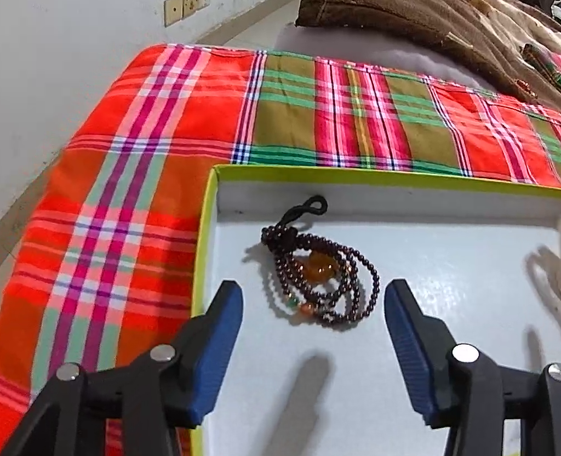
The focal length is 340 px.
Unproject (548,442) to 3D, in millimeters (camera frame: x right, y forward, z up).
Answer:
(54, 43, -48)

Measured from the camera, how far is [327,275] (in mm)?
160

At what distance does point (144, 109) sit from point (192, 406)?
0.681 feet

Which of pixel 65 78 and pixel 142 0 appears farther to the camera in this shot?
pixel 142 0

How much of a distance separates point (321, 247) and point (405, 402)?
0.08 m

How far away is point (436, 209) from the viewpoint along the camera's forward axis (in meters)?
0.19

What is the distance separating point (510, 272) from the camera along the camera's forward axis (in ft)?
0.57

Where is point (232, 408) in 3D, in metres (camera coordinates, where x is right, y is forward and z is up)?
(-0.022, 0.126, -0.076)

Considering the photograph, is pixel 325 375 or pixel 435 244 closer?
pixel 325 375

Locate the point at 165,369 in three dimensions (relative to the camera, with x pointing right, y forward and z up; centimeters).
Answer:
(-2.9, 7.5, -3.5)

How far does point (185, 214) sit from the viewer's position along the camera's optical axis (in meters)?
0.18

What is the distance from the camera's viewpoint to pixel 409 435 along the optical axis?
4.83 inches

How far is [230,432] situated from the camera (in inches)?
4.73

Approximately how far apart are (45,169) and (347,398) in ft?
2.82

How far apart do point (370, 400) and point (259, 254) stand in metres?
0.09

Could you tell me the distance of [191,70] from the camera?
244mm

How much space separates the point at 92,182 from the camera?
18.1 cm

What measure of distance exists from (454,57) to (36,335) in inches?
19.21

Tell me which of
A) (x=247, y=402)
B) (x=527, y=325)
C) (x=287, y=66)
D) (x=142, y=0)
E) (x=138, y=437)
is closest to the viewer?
(x=138, y=437)

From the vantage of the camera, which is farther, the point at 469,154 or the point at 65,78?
the point at 65,78

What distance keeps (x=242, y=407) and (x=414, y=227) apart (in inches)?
5.34

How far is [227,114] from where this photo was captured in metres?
0.22

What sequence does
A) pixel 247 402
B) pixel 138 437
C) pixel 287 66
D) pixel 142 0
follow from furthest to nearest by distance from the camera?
pixel 142 0
pixel 287 66
pixel 247 402
pixel 138 437
